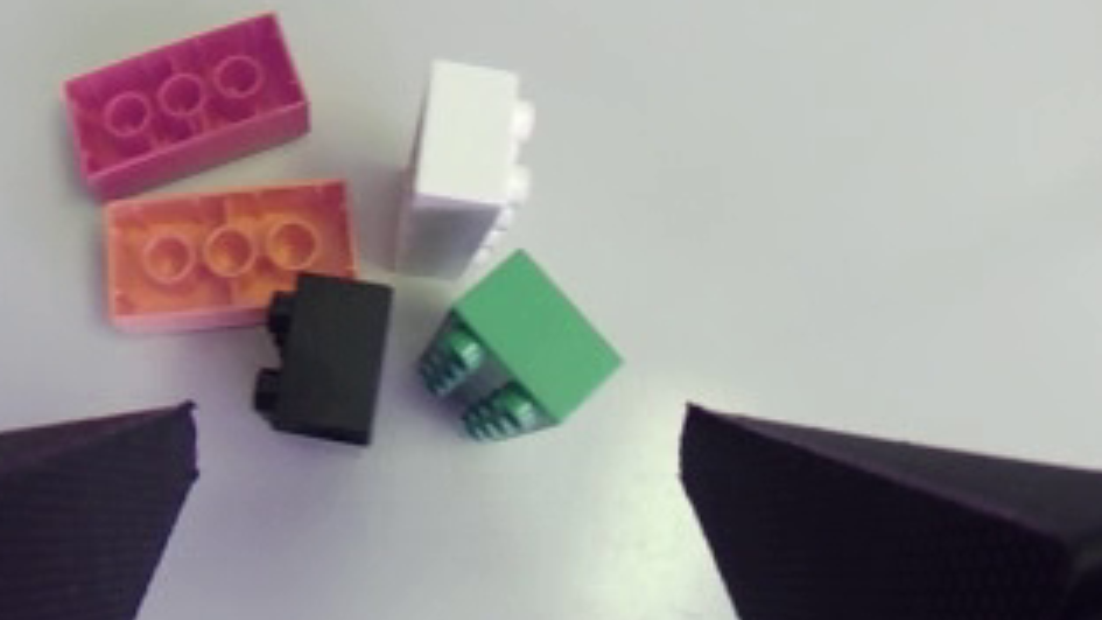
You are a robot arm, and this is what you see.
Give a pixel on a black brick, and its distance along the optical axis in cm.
column 330, row 355, 14.7 centimeters
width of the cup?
No cup in view, so I can't say.
